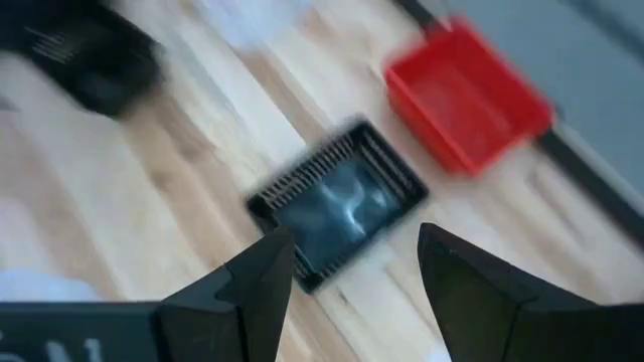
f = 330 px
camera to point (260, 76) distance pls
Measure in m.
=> 0.431 m.
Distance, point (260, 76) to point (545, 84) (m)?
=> 0.380 m.
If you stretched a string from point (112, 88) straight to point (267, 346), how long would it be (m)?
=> 0.412 m.
